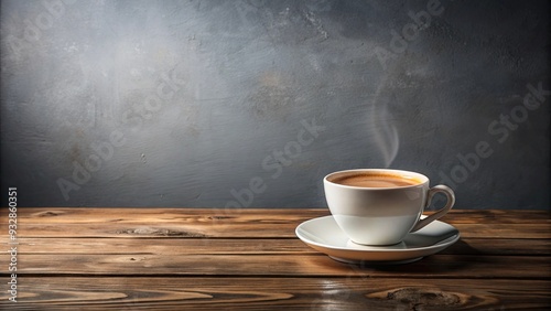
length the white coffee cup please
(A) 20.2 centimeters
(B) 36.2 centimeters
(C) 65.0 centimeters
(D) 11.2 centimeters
(D)
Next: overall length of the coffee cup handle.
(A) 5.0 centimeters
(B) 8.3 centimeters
(A)
